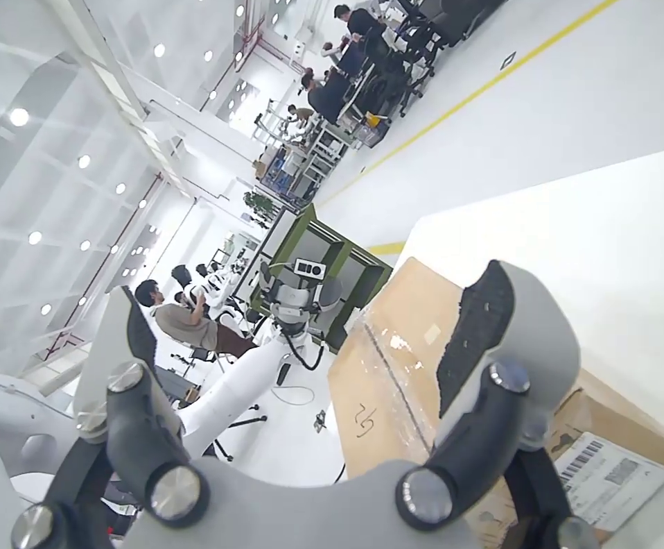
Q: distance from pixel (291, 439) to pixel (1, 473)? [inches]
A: Best guess: 86.6 inches.
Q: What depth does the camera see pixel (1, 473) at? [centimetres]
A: I'd estimate 26.8 centimetres.
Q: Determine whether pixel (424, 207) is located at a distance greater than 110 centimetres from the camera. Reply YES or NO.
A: YES
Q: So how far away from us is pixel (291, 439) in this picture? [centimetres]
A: It's 225.2 centimetres away.
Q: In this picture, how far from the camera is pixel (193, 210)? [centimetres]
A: Depth: 597.2 centimetres.
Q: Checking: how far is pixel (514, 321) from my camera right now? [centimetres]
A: I'd say 7.7 centimetres.
